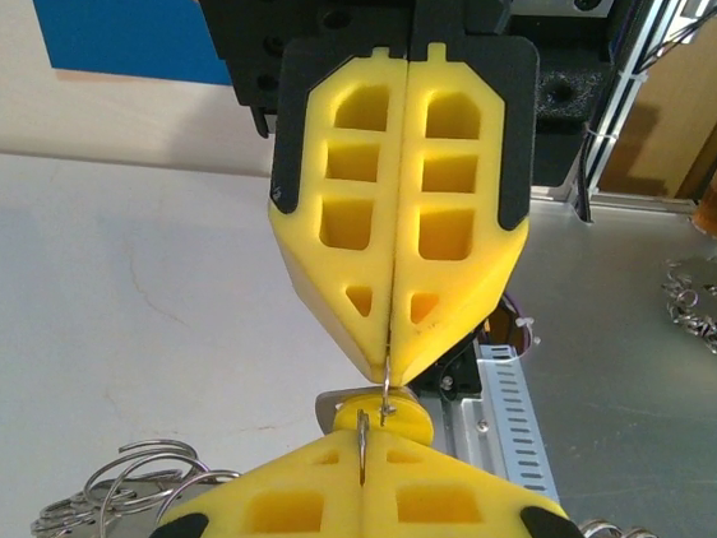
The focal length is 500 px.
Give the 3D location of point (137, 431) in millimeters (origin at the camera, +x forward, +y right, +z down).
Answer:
(422, -188, 138)

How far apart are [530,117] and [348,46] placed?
4.0 cm

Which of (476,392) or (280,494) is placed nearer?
(280,494)

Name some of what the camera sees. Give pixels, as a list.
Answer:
- keyring (362, 448)

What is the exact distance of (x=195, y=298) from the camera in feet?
1.807

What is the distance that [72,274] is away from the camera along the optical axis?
22.19 inches

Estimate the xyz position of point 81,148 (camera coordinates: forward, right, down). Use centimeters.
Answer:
(77.5, -43.2, -18.8)

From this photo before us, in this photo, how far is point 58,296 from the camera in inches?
21.08

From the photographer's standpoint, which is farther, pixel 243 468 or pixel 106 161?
pixel 106 161

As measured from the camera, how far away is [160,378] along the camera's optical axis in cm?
46.7

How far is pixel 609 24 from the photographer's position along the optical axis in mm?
121

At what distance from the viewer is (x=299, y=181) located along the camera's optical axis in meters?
0.098

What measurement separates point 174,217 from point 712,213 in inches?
30.45

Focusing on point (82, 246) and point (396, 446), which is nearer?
point (396, 446)

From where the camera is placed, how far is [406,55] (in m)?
0.102

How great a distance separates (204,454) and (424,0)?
1.308 ft

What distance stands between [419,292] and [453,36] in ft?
0.172

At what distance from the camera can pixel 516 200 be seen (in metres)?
0.094
